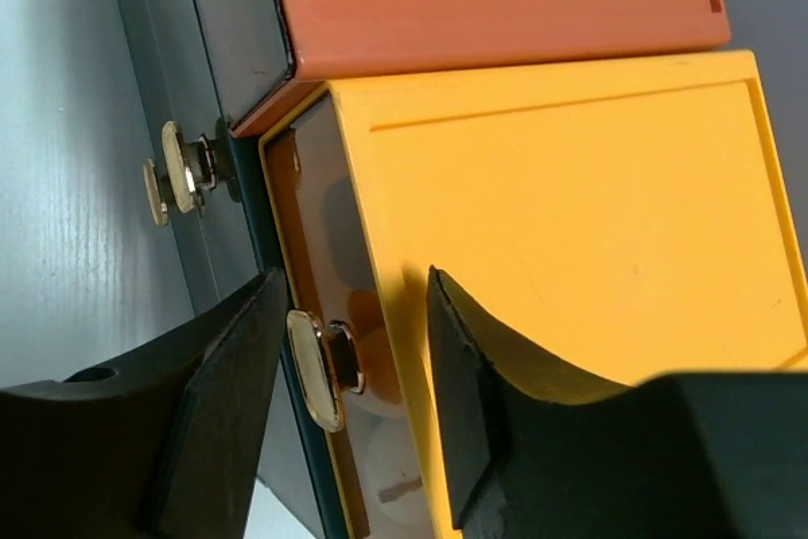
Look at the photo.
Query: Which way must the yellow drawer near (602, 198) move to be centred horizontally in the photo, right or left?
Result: left
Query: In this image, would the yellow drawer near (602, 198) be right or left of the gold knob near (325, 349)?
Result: right
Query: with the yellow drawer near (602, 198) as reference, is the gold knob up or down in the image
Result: down
